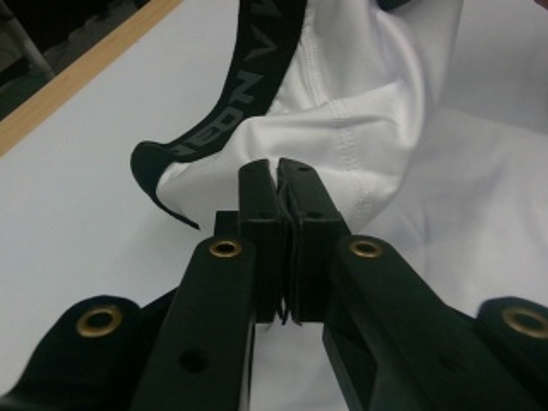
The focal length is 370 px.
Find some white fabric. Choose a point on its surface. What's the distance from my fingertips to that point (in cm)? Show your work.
Where the fingertips would meet: at (279, 212), depth ≈ 11.2 cm
White fabric: at (343, 122), depth ≈ 11.7 cm
Ahead = object depth - fingertip depth = 11.7 - 11.2 = 0.5 cm
Right of the fingertips ≈ 2.1 cm
Down from the fingertips ≈ -2.8 cm
Total distance = √(ahead² + right² + down²) = √(0.5² + 2.1² + (-2.8)²) = 3.5 cm
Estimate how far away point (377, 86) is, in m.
0.12
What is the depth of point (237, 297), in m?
0.06
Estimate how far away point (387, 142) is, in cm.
11.6
